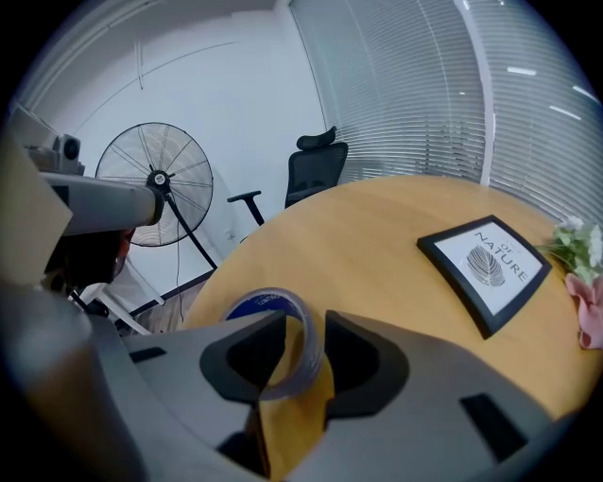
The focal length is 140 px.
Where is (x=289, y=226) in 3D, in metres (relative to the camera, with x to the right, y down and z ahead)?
(-0.027, -0.034, 0.325)

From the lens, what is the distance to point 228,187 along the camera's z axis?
1.090 m

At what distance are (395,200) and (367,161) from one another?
2.356 ft

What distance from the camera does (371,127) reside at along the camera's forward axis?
0.656 metres

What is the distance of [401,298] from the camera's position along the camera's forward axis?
0.129 m

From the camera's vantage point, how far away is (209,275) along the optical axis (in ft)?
4.601

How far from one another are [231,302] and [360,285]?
17.5cm

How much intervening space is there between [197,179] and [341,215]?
0.924 metres

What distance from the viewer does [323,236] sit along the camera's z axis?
0.256 meters

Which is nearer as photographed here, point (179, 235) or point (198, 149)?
point (198, 149)

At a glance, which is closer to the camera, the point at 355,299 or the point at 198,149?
the point at 355,299

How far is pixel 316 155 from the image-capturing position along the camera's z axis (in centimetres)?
92.3

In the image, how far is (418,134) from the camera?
458mm

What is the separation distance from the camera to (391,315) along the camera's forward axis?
0.118m

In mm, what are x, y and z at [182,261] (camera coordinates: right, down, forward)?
(-1212, 207, 1210)

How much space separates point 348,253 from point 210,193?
0.955 m

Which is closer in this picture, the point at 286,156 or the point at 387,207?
the point at 387,207
